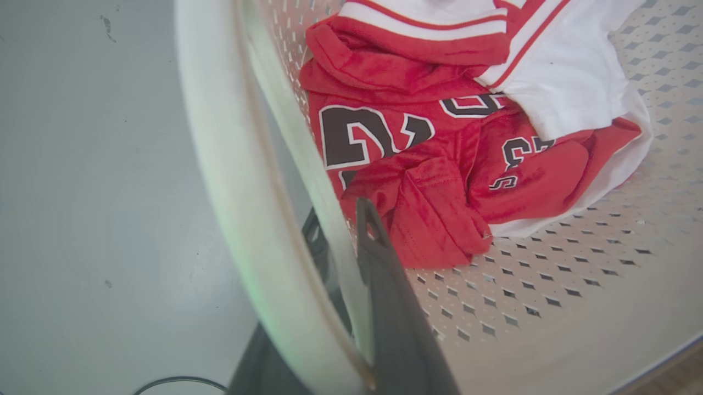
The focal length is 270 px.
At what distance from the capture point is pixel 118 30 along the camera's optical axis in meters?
0.393

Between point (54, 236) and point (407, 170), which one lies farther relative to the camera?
point (54, 236)

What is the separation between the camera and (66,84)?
385 millimetres

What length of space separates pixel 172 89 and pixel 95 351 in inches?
18.56

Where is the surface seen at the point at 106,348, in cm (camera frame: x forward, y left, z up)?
(43.8, 42.4, -27.6)

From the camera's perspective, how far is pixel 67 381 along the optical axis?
0.420 m

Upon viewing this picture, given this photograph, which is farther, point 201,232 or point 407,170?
point 201,232

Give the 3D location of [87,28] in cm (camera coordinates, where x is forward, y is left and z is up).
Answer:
(38.2, 40.3, 24.6)

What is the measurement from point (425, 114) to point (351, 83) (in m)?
0.061

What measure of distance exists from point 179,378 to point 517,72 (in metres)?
0.643

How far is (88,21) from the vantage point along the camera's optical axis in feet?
1.249

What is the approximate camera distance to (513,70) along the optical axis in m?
0.210

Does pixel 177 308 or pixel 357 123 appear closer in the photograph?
pixel 357 123

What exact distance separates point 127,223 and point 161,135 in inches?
6.15

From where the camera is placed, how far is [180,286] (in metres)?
0.451

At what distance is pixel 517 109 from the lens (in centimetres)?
22.2

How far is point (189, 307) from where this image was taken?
1.439 ft

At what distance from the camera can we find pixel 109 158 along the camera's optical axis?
1.362 ft

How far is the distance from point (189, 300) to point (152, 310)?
7.9 cm

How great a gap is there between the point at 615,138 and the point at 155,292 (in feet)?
2.127

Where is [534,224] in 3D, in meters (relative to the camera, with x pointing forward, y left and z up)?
(0.229, -0.158, -0.031)
